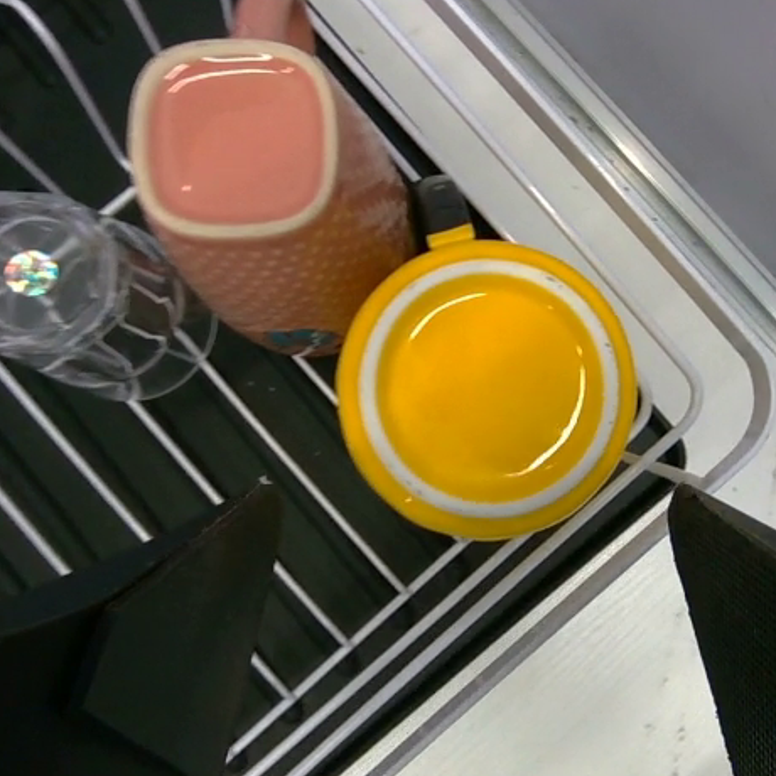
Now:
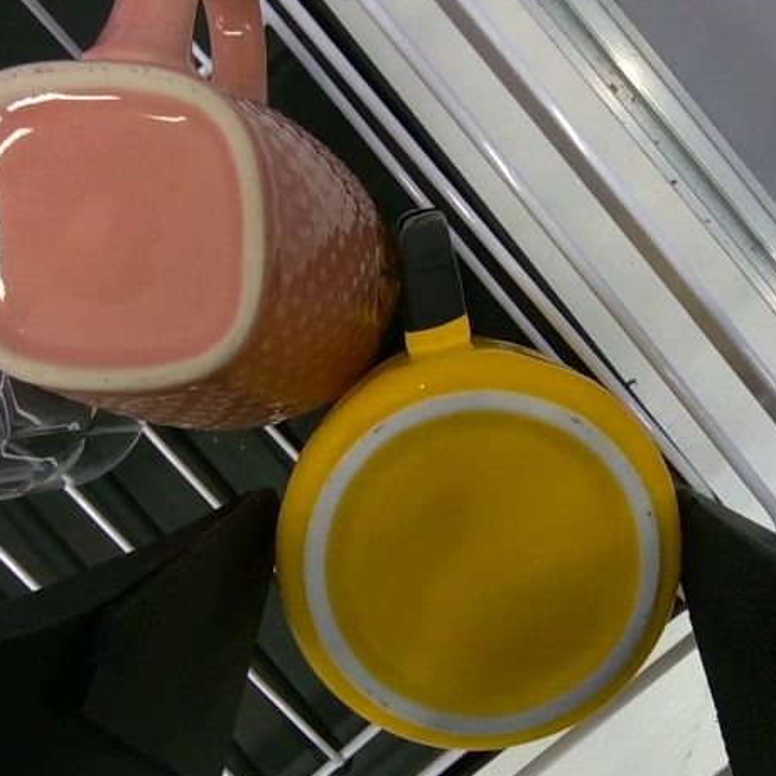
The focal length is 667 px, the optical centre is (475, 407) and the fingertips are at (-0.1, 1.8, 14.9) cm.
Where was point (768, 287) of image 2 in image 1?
[711, 274]
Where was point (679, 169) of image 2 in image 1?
[630, 180]
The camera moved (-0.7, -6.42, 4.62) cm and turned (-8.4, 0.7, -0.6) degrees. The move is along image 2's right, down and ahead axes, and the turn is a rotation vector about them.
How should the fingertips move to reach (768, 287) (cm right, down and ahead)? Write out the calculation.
Same point in image 1: (711, 274)
Lens distortion: small
Corrected for the turn = (711, 274) rotated by (8.4, -0.7, 0.6) degrees = (713, 172)
Parallax in y = 172 - 287 = -115 px
Pixels from centre = 172 - 407 = -235 px
Depth = (focal length · move down - pixels from centre · move ahead) / parallax = (667 · (-6.42) - (-235) · 4.62) / (-115) = (-4282.14 - (-1085.7)) / (-115) = -3196.44 / (-115) = 27.8 cm
Right of the camera = (x - centre x) · depth / focal length = (768 - 475) · 27.8 / 667 = 12.2 cm
Down from the camera = (y - centre y) · depth / focal length = (287 - 407) · 27.8 / 667 = -5.0 cm
Offset = (right, down, depth) - fingertips = (12.2, -5.0, 27.8) - (-0.1, 1.8, 14.9) = (12.3, -6.8, 12.9) cm
Between the fingers? no
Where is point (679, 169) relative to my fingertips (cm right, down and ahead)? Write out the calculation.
Same point in image 1: (630, 180)
Lens distortion: small
Corrected for the turn = (630, 180) rotated by (8.4, -0.7, 0.6) degrees = (634, 67)
Parallax in y = 67 - 169 = -102 px
Pixels from centre = 67 - 407 = -340 px
Depth = (focal length · move down - pixels from centre · move ahead) / parallax = (667 · (-6.42) - (-340) · 4.62) / (-102) = (-4282.14 - (-1570.8)) / (-102) = -2711.34 / (-102) = 26.6 cm
Right of the camera = (x - centre x) · depth / focal length = (679 - 475) · 26.6 / 667 = 8.1 cm
Down from the camera = (y - centre y) · depth / focal length = (169 - 407) · 26.6 / 667 = -9.5 cm
Offset = (right, down, depth) - fingertips = (8.1, -9.5, 26.6) - (-0.1, 1.8, 14.9) = (8.2, -11.3, 11.7) cm
Between the fingers? no
